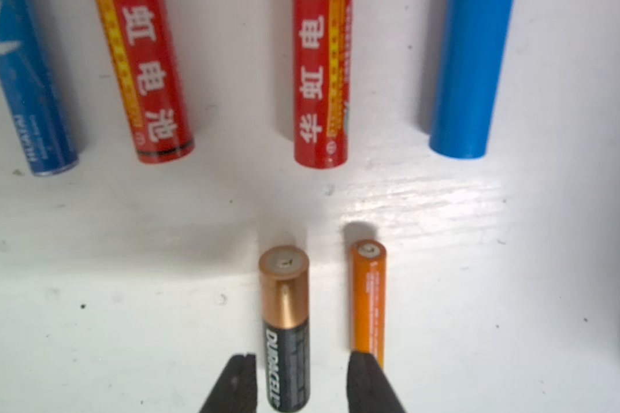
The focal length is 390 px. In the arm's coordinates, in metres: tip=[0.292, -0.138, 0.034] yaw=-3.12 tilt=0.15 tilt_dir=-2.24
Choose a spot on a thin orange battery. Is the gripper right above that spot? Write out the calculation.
Thin orange battery: pixel (368, 296)
Where the gripper would land: (303, 329)
Gap right in the picture ≈ 0.019 m
Gap up in the picture ≈ 0.007 m
Picture right, in the arm's axes = (cos(yaw), sin(yaw)) = (cos(-3.12), sin(-3.12)) = (-1.000, -0.022)
Picture up, in the arm's axes = (-sin(yaw), cos(yaw)) = (0.022, -1.000)
Move = gap right * picture right + gap up * picture up = 0.019 * (-1.000, -0.022) + 0.007 * (0.022, -1.000) = (-0.019, -0.007) m
Target = tip + move = (0.292, -0.138) + (-0.019, -0.007) = (0.273, -0.145) m
Length of the move = sqrt((-0.019)^2 + (-0.007)^2) = 0.02025 m
Lined up (within 0.02 m)? 0.02025 >= 0.02, so no
